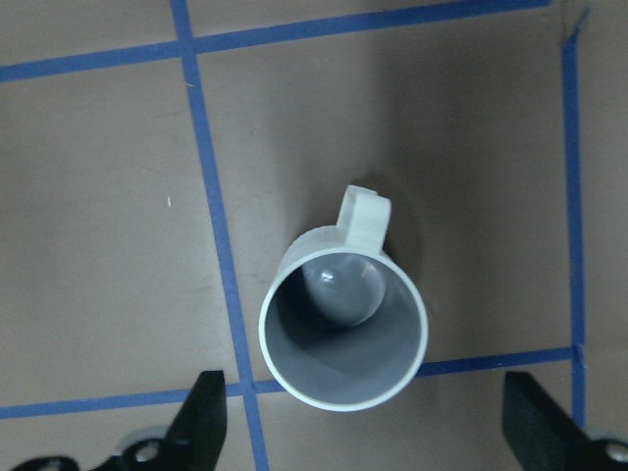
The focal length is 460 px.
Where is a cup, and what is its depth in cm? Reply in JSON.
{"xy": [343, 335], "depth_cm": 31.4}
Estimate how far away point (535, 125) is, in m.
0.294
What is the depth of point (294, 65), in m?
0.287
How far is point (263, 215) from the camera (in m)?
0.309
